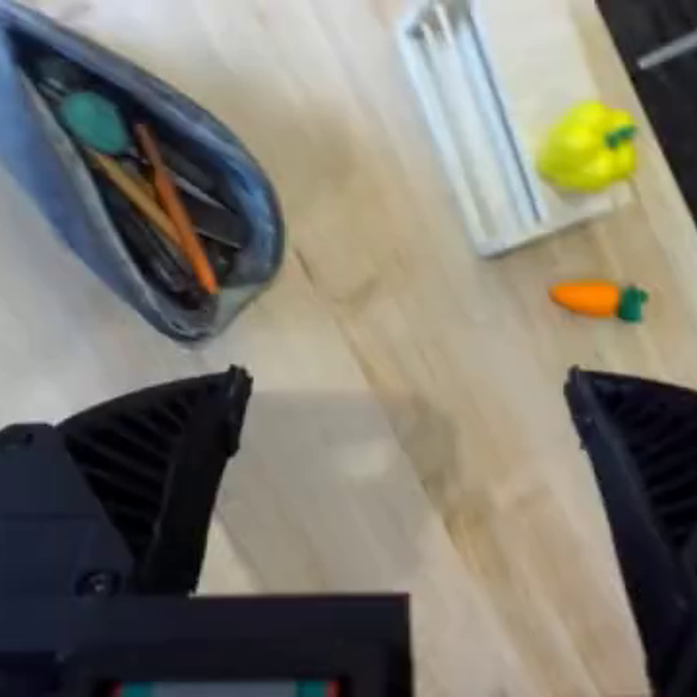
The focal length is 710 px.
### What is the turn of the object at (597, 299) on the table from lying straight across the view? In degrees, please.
9°

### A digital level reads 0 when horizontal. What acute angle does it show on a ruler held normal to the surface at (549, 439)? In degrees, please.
90°

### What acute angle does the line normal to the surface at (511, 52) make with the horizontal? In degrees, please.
85°

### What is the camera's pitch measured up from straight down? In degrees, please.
13°

